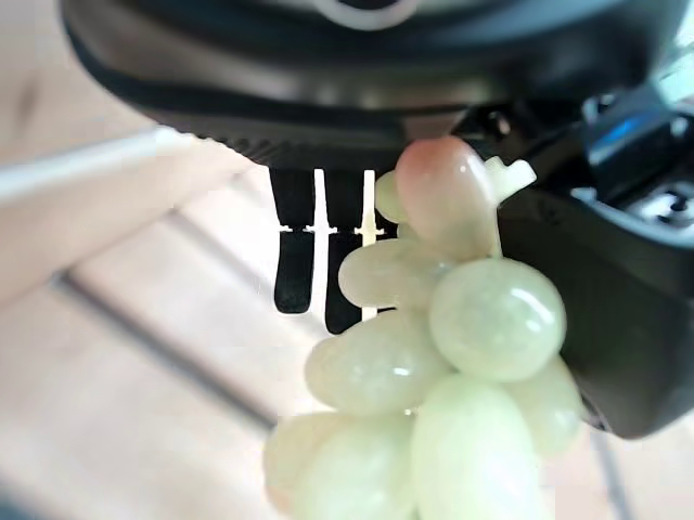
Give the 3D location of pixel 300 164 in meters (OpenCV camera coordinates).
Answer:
(-0.015, -0.027, 0.082)

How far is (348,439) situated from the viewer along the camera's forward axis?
2.55 inches

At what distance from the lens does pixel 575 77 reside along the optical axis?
1.94 inches

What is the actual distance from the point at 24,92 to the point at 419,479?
0.779 ft

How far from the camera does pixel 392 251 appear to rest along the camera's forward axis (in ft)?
0.284

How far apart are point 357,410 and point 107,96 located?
0.230 metres

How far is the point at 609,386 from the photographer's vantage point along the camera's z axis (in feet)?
0.220

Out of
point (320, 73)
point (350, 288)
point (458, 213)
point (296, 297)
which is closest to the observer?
point (320, 73)

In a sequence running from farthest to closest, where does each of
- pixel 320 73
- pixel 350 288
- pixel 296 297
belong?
1. pixel 296 297
2. pixel 350 288
3. pixel 320 73

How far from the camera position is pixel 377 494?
59 mm

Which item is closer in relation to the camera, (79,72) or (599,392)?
(599,392)

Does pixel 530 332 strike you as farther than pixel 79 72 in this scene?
No

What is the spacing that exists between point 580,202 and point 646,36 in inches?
0.93

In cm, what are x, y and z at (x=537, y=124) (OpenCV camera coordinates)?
(3.0, -2.5, 5.6)

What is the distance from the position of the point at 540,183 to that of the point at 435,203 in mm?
20

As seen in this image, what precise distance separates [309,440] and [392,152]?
0.066 m

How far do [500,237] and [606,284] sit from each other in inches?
0.83

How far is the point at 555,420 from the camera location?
6.5 centimetres

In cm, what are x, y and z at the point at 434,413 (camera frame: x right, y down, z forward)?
(1.3, 2.6, 6.1)

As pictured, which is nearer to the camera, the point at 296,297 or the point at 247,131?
the point at 247,131

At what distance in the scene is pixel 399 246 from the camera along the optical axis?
0.086 meters

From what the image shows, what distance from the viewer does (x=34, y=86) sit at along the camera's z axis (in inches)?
6.37

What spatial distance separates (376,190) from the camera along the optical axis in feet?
0.321
